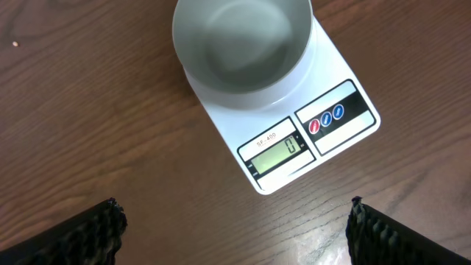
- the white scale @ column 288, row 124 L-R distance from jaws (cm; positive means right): 5.5
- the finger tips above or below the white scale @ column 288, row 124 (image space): below
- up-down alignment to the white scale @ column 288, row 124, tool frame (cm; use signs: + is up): -3.2
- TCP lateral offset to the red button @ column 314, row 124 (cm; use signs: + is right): 8.2
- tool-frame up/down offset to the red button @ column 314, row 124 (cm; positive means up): -3.1
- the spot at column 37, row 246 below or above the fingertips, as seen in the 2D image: below
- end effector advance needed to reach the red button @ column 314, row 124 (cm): 15.9
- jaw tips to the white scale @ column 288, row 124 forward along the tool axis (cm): 16.1
